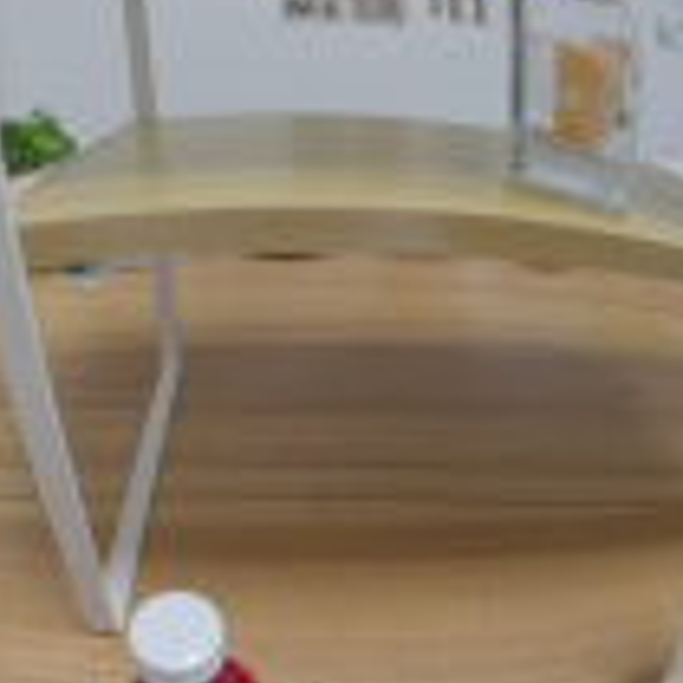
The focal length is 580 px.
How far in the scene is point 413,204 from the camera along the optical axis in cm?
12.1

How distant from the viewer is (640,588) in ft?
0.733

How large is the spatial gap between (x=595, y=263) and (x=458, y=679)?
5.95 inches

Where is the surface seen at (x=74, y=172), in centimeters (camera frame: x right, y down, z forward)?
(-7.7, -5.4, 15.5)

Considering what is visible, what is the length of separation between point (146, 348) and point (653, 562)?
34.3 cm

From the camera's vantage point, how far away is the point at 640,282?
1.993 feet

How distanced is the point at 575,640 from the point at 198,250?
208 millimetres

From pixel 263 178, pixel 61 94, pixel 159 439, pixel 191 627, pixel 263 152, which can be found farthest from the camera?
pixel 61 94

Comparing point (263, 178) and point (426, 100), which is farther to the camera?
point (426, 100)

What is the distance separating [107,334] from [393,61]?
66.87 inches

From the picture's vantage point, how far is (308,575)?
0.221 meters

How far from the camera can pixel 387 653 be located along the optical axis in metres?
0.190

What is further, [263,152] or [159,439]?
[159,439]

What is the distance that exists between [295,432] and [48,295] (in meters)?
0.290

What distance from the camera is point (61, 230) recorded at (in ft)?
0.361

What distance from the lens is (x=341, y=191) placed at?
12.8 centimetres

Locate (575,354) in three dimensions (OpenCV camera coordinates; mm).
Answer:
(186, 4, 419)

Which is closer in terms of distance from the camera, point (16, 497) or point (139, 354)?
point (16, 497)

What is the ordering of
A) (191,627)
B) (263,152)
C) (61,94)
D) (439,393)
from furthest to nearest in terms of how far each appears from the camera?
(61,94) → (439,393) → (263,152) → (191,627)

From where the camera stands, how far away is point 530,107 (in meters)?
0.135

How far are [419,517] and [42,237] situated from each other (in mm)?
207

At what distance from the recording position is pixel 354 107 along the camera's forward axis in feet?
5.951

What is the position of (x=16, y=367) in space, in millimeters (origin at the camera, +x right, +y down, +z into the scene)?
(-78, 5, 122)
